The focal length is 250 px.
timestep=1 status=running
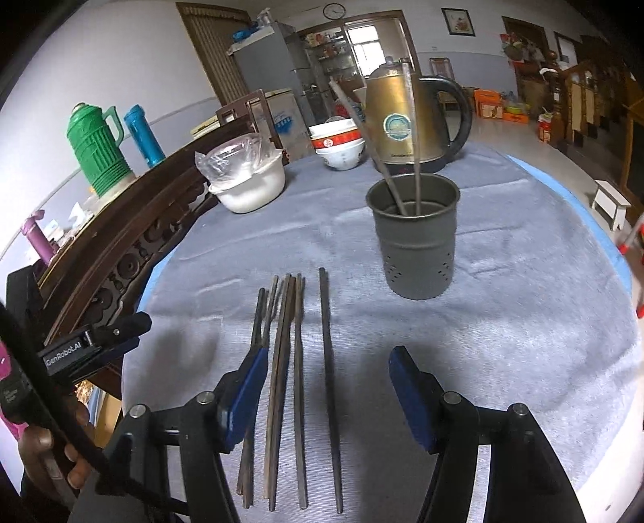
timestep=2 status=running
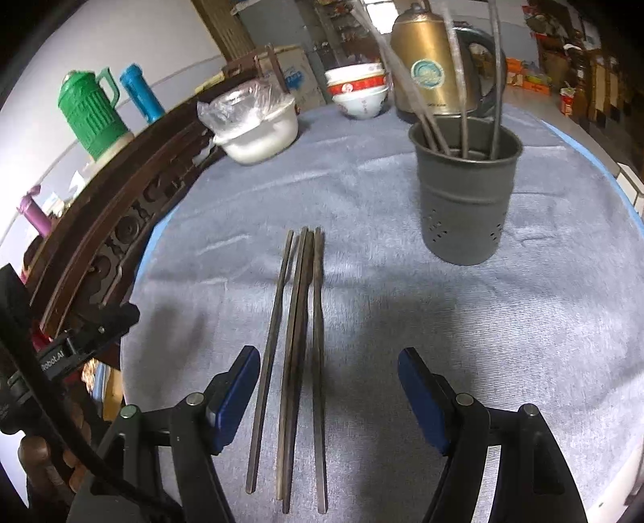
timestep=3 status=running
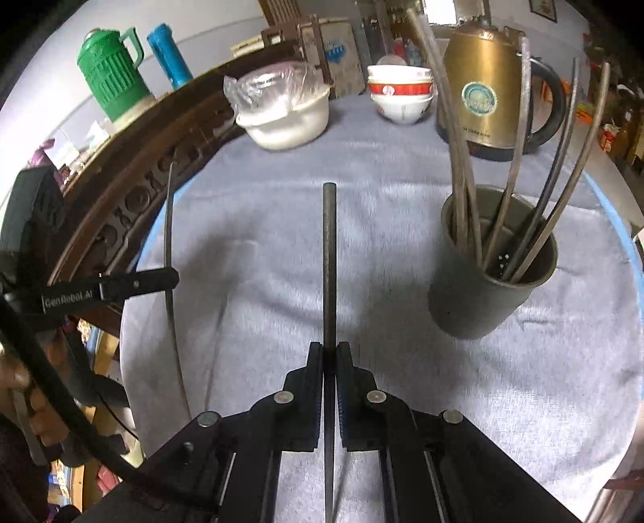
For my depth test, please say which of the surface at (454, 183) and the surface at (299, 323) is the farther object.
the surface at (299, 323)
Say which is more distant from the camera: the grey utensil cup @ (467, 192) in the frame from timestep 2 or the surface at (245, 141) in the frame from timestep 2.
the surface at (245, 141) in the frame from timestep 2
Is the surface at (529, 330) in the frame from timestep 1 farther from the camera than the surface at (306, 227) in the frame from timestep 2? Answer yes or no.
no
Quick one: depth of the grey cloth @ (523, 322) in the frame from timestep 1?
roughly 180 mm
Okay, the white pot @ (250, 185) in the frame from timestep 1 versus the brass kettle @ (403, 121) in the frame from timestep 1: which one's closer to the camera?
the brass kettle
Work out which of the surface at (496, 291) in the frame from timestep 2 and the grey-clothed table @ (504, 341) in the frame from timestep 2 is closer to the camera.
the grey-clothed table @ (504, 341) in the frame from timestep 2
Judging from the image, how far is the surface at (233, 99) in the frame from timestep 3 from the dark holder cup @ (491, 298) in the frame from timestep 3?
roughly 484 mm
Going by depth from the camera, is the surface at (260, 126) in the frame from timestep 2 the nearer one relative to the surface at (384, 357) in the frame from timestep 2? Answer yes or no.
no
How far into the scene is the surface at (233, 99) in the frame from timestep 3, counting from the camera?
roughly 334 mm
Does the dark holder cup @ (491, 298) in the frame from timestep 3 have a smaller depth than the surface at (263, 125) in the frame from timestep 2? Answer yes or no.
yes
